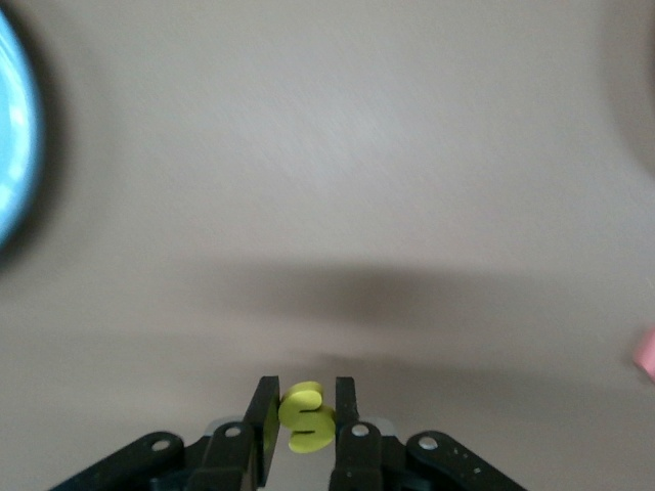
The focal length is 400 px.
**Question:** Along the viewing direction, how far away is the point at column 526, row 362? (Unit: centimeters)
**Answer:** 22.6 centimetres.

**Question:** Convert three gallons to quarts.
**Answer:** 12 quarts

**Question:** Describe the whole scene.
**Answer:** A black two-fingered gripper holds a small yellow letter S above a plain, pale grey surface. Part of a round blue object shows at the left edge, and a bit of something pink shows at the right edge. Soft shadows fall across the surface.

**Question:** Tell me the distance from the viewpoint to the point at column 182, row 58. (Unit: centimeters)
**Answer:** 21.7 centimetres.

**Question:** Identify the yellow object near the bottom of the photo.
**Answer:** It looks like a small letter S held between the gripper's fingers.

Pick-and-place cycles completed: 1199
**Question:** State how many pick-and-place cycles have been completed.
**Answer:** 1199 cycles

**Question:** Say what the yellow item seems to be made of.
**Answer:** It seems to be made of plastic or foam.

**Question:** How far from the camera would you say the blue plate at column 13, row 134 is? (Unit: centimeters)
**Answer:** 21.5 centimetres.

